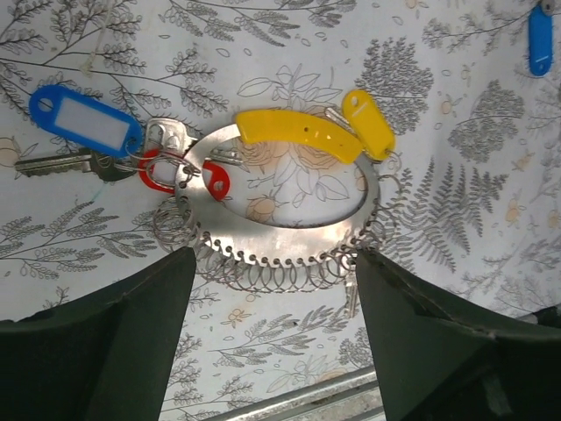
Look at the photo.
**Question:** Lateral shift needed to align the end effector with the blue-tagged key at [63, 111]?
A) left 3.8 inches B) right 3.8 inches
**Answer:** A

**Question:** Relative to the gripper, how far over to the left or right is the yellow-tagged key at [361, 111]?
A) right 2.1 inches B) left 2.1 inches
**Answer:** A

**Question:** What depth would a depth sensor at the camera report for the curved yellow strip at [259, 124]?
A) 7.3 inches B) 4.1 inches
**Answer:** A

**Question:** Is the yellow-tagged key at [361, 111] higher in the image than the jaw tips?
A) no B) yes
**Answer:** B

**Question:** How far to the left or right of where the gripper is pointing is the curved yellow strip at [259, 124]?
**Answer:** left 0.3 inches

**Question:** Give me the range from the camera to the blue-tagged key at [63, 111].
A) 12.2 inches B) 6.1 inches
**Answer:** B

